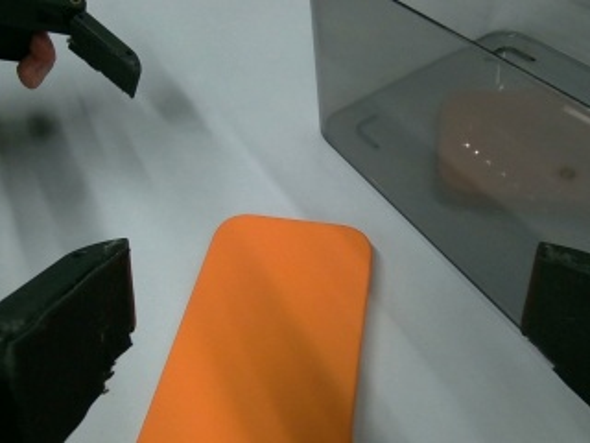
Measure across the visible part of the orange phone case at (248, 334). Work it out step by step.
Physical size: about 7.4 cm
Edge pixels: (179, 326), (361, 347)
Apparent size = sqrt((361 - 179)^2 + (347 - 326)^2) = 183 px
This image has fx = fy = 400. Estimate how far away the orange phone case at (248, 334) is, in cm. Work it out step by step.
Distance = focal length * physical size / apparent size = 400 * 7.4 / 183 = 16.2 cm
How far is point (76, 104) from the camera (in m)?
0.284
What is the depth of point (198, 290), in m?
0.175
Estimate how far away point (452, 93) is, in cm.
13.1
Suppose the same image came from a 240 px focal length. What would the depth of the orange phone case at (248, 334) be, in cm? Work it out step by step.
Distance = focal length * physical size / apparent size = 240 * 7.4 / 183 = 9.7 cm
